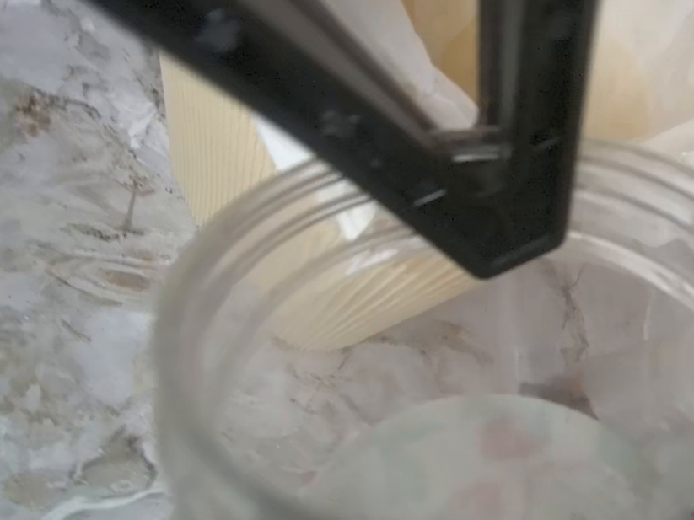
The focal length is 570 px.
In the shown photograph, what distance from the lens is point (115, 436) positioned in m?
0.362

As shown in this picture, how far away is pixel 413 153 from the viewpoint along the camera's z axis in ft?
0.224

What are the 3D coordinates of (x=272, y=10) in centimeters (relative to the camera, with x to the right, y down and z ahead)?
(-0.6, -2.2, 5.4)

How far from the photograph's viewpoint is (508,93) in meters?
0.067

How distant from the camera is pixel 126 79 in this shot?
1.405ft

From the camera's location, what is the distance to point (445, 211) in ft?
0.248

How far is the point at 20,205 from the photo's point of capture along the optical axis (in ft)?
1.273

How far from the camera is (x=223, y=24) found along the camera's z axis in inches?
2.09

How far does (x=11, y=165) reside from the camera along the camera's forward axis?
0.394 m

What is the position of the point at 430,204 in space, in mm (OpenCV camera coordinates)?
(11, -7, 74)

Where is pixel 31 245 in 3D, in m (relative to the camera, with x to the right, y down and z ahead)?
(-0.173, -0.010, 0.383)

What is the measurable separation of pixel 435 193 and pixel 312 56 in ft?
0.079

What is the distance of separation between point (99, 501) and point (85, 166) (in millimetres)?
185

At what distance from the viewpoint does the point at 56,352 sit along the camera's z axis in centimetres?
36.8
